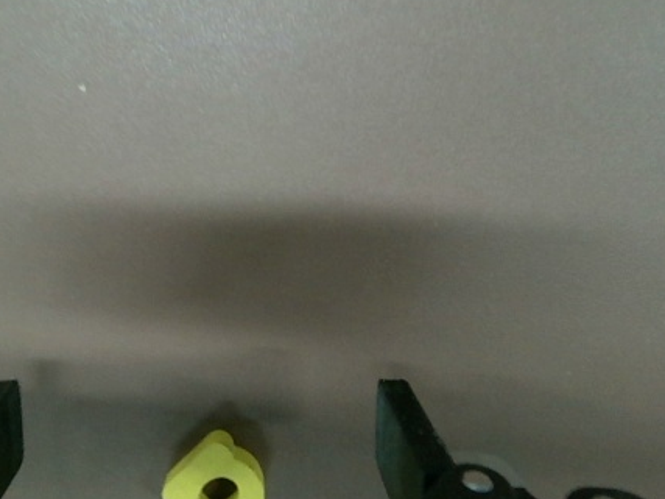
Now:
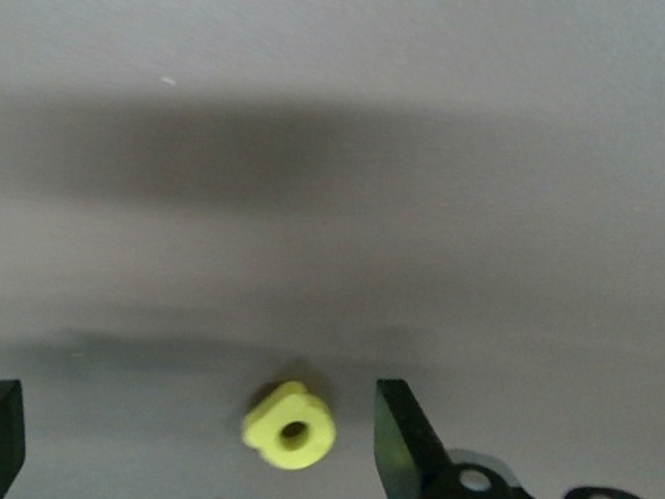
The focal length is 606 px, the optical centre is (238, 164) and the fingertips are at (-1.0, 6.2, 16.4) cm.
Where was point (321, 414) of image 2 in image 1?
[250, 471]
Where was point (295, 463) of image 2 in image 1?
out of view
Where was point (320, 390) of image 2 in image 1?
[250, 443]
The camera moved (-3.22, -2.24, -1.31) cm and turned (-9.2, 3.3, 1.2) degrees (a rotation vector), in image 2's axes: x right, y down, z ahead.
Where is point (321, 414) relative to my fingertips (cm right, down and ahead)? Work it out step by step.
In image 1: (250, 471)
Lens distortion: small
Without the rotation = (250, 471) rotated by (9.2, -3.3, -1.2) degrees = (220, 357)
Shift in x = 220 - 321 = -101 px
Pixels from centre = 220 - 238 = -18 px
Depth = (focal length · move right - pixels from centre · move ahead) / shift = (606 · (-3.22) - (-18) · (-1.31)) / (-101) = (-1951.32 - 23.58) / (-101) = -1974.9 / (-101) = 19.6 cm
Right of the camera = (x - centre x) · depth / focal length = (321 - 238) · 19.6 / 606 = 2.7 cm
Down from the camera = (y - centre y) · depth / focal length = (414 - 164) · 19.6 / 606 = 8.1 cm
From the fingertips = (right, down, depth) - fingertips = (2.7, 8.1, 19.6) - (-1.0, 6.2, 16.4) = (3.7, 1.9, 3.2) cm
If I closed now, would that point be between the fingertips? no
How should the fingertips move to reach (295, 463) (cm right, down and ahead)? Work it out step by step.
In image 1: out of view, so can't triangulate
Depth by eye ≈ 19.9 cm
Right of the camera = (x - centre x) · depth / focal length = (295 - 238) · 19.9 / 606 = 1.9 cm
Down from the camera = (y - centre y) · depth / focal length = (463 - 164) · 19.9 / 606 = 9.8 cm
From the fingertips = (right, down, depth) - fingertips = (1.9, 9.8, 19.9) - (-1.0, 6.2, 16.4) = (2.9, 3.6, 3.5) cm
If I closed now, would that point be between the fingertips? no
